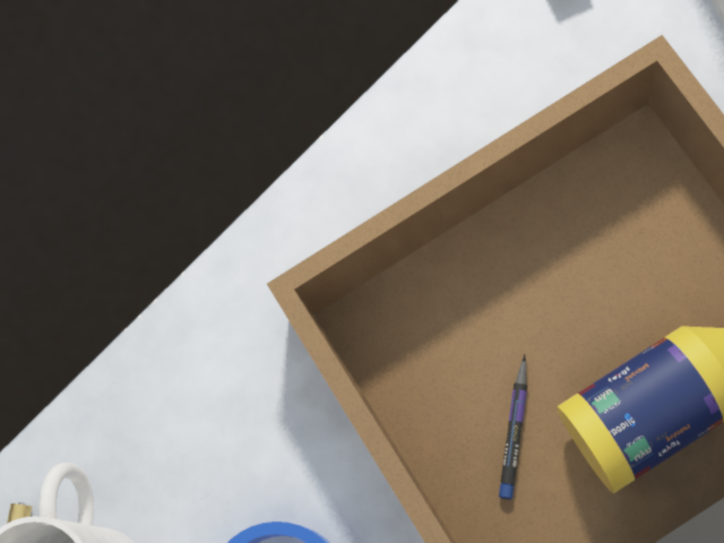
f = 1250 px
What distance separates the bottle at (665, 397) from the camera?
74.6 cm.
The pen at (514, 433) is how far from the bottle at (665, 397)?
10.8 cm.
Depth to the pen at (514, 433), please.
80.7 cm.
Roughly how far is the mug at (48, 515) from the spot at (716, 537) in the actual scene?
39.3 cm.
